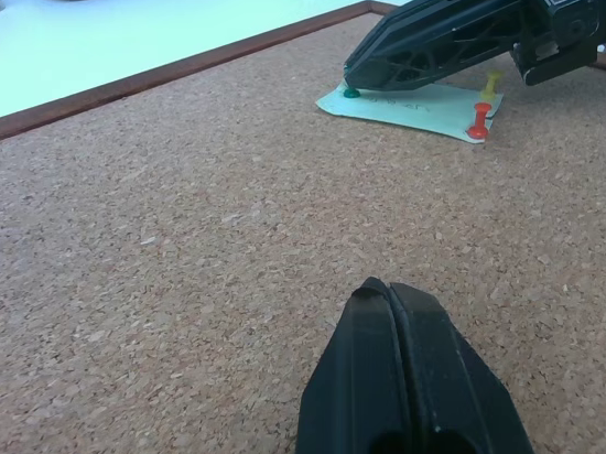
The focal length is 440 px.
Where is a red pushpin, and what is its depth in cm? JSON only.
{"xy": [477, 132], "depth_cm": 17.8}
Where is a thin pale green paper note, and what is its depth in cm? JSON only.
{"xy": [441, 108], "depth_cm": 19.5}
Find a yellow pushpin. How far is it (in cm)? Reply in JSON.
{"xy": [487, 94], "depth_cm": 20.3}
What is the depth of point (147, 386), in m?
0.099
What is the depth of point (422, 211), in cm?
14.3
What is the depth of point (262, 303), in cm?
11.6
